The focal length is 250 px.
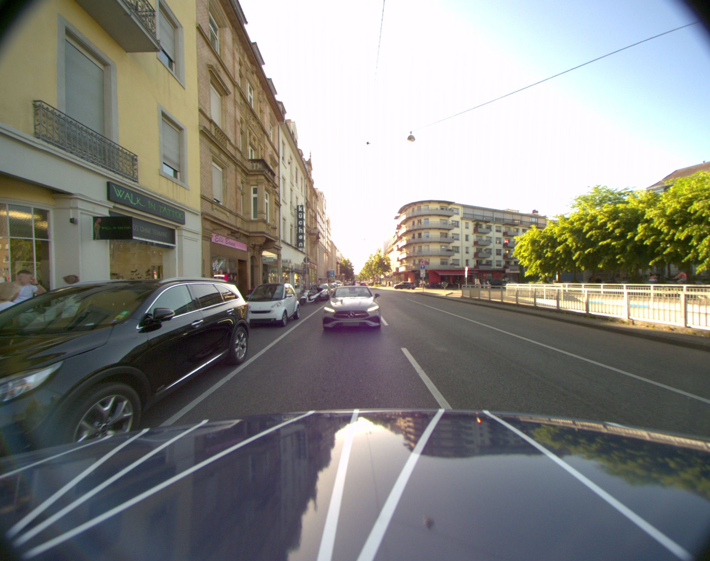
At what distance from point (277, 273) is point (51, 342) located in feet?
64.7

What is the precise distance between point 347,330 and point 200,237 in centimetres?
814

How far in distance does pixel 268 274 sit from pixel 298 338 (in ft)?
42.2

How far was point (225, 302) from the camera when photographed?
482 centimetres

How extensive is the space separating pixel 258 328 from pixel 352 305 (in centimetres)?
332

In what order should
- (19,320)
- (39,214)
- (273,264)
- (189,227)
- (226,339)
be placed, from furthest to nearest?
1. (273,264)
2. (189,227)
3. (39,214)
4. (226,339)
5. (19,320)

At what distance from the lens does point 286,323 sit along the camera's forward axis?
9041mm

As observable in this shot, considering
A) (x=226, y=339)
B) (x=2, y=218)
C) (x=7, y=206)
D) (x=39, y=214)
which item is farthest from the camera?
(x=2, y=218)

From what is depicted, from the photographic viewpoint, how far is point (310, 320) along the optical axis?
36.1 ft

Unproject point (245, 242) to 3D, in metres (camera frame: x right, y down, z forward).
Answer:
(-6.81, -2.30, 15.37)

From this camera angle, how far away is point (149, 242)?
28.3 ft

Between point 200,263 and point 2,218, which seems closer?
point 2,218

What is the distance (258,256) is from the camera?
56.9 ft

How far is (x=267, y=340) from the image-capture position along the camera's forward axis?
735 centimetres

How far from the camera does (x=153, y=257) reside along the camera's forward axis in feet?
34.4

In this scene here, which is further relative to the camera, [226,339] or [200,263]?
[200,263]

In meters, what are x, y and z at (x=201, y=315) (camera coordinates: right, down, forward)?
(-2.45, 0.56, 3.95)

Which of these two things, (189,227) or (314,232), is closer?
(189,227)

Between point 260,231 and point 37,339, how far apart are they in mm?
13290

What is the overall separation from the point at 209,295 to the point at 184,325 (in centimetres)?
122

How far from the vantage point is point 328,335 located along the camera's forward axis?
7.89 meters

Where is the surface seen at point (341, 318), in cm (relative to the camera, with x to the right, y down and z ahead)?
(-49, 113, 753)

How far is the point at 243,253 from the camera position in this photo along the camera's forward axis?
15011 mm
